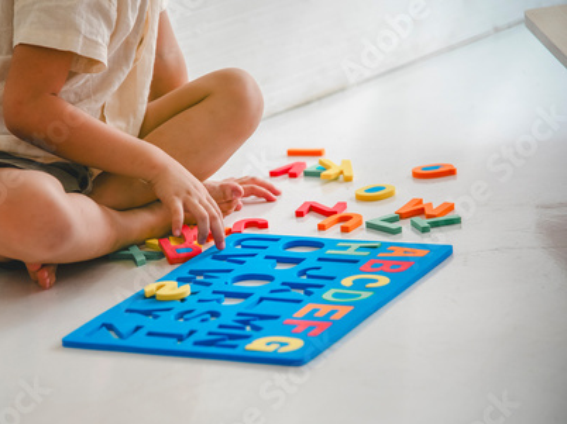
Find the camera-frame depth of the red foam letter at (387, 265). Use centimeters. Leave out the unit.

116.6

